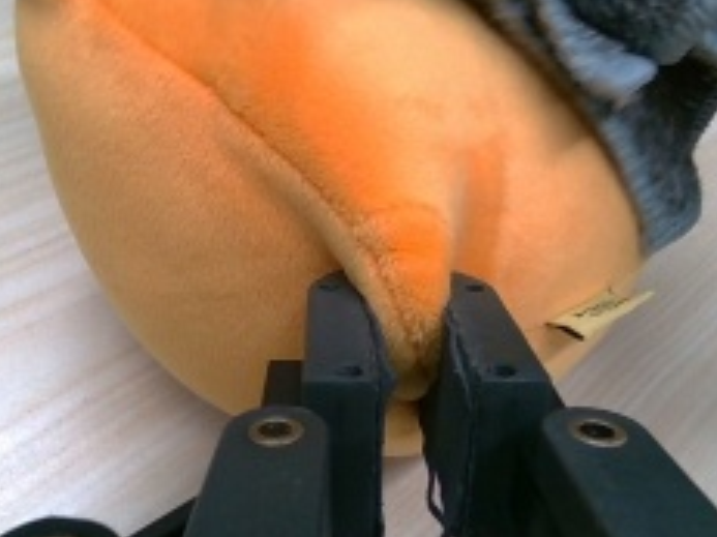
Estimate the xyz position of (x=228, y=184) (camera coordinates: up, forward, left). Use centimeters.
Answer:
(1.2, 9.7, 1.9)

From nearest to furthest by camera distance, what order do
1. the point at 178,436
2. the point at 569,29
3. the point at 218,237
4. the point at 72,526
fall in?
the point at 72,526
the point at 218,237
the point at 569,29
the point at 178,436

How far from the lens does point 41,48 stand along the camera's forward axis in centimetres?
10.2

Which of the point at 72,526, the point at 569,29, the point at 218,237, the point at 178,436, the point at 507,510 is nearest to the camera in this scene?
the point at 72,526

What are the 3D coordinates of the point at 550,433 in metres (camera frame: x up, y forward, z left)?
(-0.017, 0.071, -0.020)

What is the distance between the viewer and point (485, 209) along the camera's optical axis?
0.10m

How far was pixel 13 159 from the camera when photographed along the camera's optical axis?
0.654ft

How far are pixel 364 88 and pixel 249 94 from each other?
19 millimetres

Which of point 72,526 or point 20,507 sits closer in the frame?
point 72,526

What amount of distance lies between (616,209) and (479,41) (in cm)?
4.7

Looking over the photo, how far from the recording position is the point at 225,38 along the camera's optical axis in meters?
0.11

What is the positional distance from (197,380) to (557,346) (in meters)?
0.07

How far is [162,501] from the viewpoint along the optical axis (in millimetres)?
143

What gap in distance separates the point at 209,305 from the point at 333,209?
0.03 metres

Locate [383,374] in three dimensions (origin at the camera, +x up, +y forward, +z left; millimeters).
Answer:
(-13, 85, -3)

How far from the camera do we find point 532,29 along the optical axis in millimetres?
126

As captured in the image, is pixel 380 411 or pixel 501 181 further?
pixel 501 181

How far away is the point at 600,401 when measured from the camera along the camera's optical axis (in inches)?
7.39

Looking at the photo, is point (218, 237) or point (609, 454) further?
point (218, 237)

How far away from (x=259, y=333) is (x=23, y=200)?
0.12 metres

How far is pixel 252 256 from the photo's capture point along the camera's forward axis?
0.326 feet

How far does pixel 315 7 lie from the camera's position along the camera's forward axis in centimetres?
11.3

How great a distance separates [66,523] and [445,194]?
0.209ft
